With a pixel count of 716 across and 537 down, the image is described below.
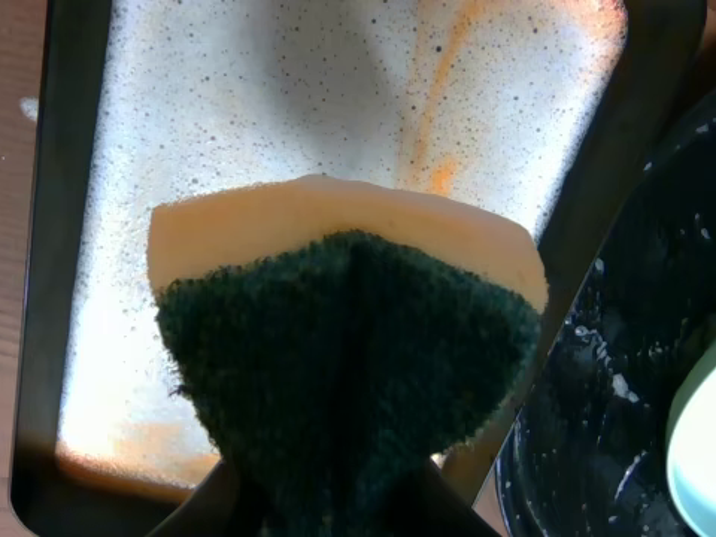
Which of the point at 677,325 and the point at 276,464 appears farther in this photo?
the point at 677,325

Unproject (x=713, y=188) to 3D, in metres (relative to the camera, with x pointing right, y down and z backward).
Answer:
(0.146, -0.033, -0.208)

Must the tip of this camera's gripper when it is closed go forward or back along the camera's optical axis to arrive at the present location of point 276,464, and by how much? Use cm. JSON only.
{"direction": "back", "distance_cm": 2.7}

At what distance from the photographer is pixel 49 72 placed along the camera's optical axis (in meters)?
0.17

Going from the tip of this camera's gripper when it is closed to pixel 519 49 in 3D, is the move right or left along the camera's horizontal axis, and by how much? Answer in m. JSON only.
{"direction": "right", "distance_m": 0.067}

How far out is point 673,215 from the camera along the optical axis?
21.0 centimetres

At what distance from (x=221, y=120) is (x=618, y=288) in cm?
18.2

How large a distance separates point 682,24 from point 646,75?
2.0 cm

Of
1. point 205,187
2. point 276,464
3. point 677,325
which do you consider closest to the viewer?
point 276,464

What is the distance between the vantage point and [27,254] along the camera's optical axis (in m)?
0.20

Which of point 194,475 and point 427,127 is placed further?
point 194,475

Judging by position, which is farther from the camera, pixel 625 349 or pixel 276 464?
pixel 625 349

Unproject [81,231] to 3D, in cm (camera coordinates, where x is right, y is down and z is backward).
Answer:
(-11.3, -1.5, -19.0)

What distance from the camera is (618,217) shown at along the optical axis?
0.682ft

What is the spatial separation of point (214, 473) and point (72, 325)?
0.17m

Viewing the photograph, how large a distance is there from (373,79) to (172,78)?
7.4 cm

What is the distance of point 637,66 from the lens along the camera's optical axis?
19.0 cm

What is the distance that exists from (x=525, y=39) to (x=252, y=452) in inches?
6.98

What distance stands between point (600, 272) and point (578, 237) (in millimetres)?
20

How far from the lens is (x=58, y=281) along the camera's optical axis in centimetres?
19.6

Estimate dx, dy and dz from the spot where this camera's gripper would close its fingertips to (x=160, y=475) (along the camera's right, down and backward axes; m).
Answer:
(-0.089, 0.067, -0.134)

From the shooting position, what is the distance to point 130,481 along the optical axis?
229mm

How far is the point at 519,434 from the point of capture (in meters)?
0.24

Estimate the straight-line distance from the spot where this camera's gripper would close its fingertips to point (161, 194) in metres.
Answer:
0.13

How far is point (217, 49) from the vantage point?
0.17m

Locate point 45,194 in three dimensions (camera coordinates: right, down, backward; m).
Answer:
(-0.125, -0.030, -0.185)

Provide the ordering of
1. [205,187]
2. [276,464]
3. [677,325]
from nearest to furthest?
1. [276,464]
2. [205,187]
3. [677,325]
